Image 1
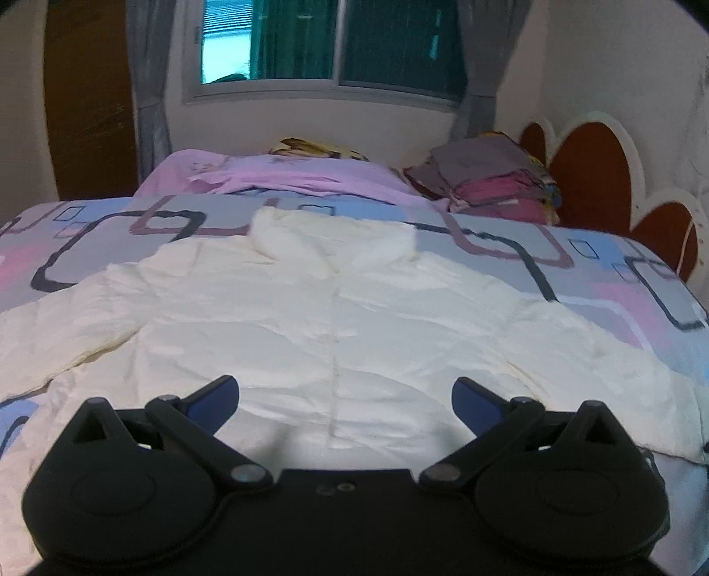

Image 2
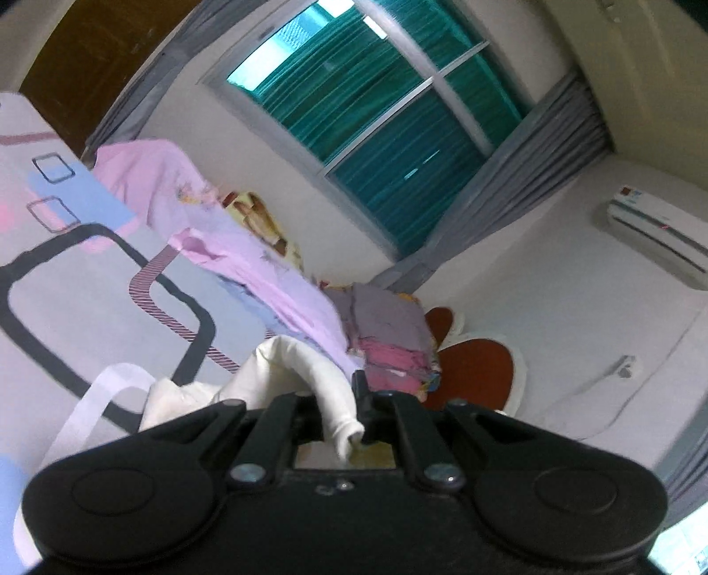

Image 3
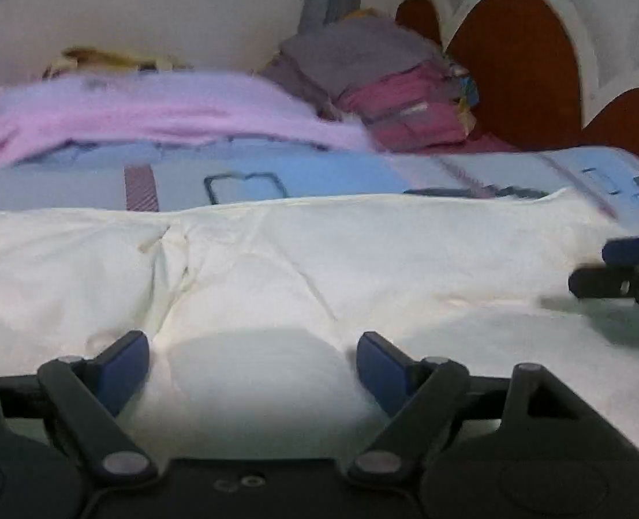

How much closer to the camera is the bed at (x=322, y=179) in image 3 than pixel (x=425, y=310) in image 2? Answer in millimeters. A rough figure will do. 1802 mm
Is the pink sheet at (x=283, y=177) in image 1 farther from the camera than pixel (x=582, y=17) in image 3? no
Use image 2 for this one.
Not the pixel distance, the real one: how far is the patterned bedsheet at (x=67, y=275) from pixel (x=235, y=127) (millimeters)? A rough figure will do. 1476 mm
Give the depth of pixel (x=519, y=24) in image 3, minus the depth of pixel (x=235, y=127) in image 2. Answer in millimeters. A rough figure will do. -303 mm
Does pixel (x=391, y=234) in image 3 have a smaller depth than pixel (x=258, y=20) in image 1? yes
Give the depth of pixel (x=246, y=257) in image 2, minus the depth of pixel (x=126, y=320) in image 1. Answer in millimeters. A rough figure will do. 423 mm
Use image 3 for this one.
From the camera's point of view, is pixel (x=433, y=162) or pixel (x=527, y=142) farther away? pixel (x=527, y=142)
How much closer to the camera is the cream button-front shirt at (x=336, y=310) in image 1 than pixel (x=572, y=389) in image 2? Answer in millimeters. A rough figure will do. 880 mm
